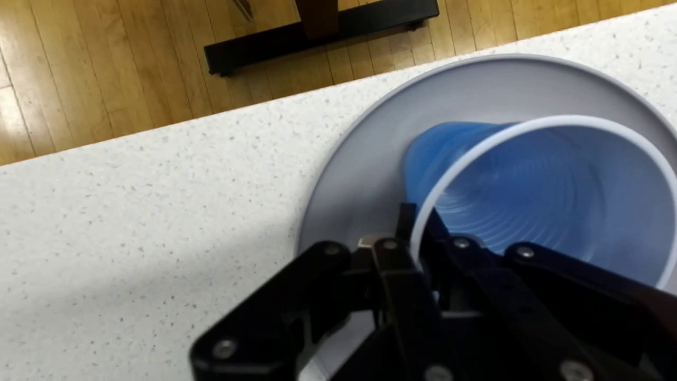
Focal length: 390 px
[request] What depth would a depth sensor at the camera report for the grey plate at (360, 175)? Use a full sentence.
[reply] Along the camera's viewing axis, the grey plate at (360, 175) is 24.5 centimeters out.
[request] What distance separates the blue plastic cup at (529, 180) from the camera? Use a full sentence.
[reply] The range from the camera to the blue plastic cup at (529, 180) is 20.0 centimeters.
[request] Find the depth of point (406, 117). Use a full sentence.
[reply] The camera is separated from point (406, 117) by 24.0 centimeters.
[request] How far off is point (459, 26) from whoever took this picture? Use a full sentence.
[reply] The z-distance from the camera to point (459, 26) is 106.1 centimeters.
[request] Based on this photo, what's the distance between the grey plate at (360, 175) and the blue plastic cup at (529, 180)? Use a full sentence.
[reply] The 3D distance between the grey plate at (360, 175) and the blue plastic cup at (529, 180) comes to 9.7 centimeters.
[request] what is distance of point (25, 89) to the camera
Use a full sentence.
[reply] The camera is separated from point (25, 89) by 107.9 centimeters.
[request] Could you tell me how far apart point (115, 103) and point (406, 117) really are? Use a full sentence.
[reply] Point (406, 117) lies at a distance from point (115, 103) of about 109.8 centimeters.
